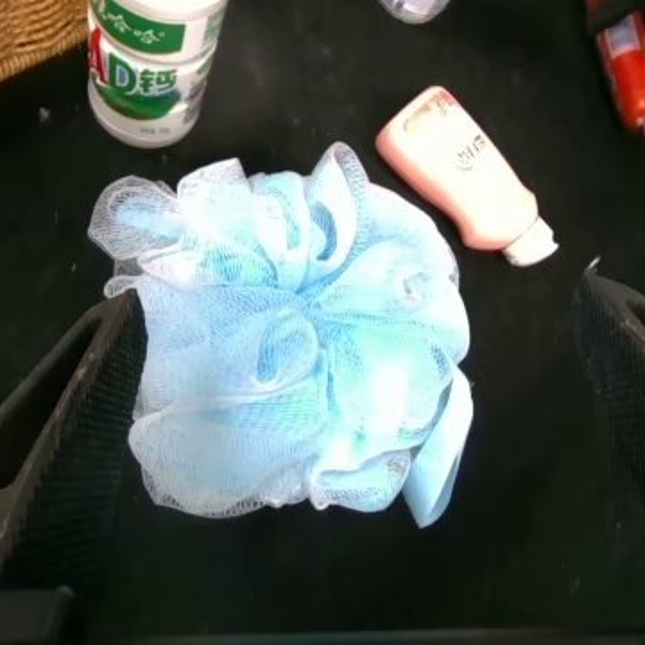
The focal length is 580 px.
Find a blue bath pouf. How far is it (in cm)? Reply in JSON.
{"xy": [296, 350], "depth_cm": 17.7}
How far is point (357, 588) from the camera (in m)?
0.26
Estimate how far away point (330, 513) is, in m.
0.26
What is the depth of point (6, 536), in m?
0.07
